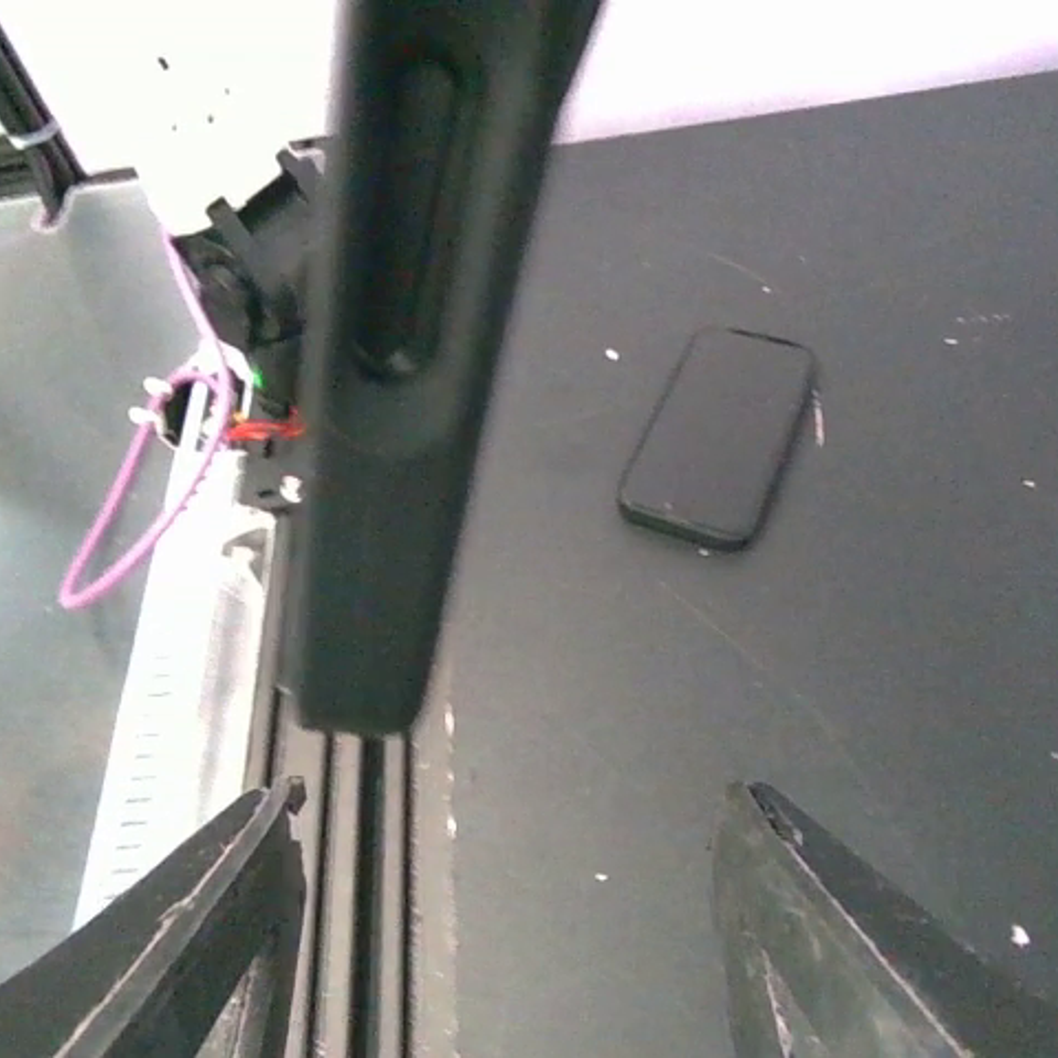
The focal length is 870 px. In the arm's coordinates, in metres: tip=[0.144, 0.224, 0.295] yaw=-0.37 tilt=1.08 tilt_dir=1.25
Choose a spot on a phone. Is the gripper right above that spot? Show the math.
Phone: pixel (704, 468)
Where the gripper would land: (507, 831)
Offset right in the image: about 0.083 m
Offset up in the image: about 0.277 m
Image right, in the arm's axes = (cos(yaw), sin(yaw)) = (cos(-0.37), sin(-0.37)) = (0.932, -0.362)
Image up, in the arm's axes = (-sin(yaw), cos(yaw)) = (0.362, 0.932)
Move = offset right * image right + offset up * image up = 0.083 * (0.932, -0.362) + 0.277 * (0.362, 0.932) = (0.178, 0.228) m
Goal = tip + move = (0.144, 0.224) + (0.178, 0.228) = (0.322, 0.452) m
Distance to move = sqrt(0.178^2 + 0.228^2) = 0.289 m
Lined up (within 0.02 m)? 0.289 >= 0.02, so no
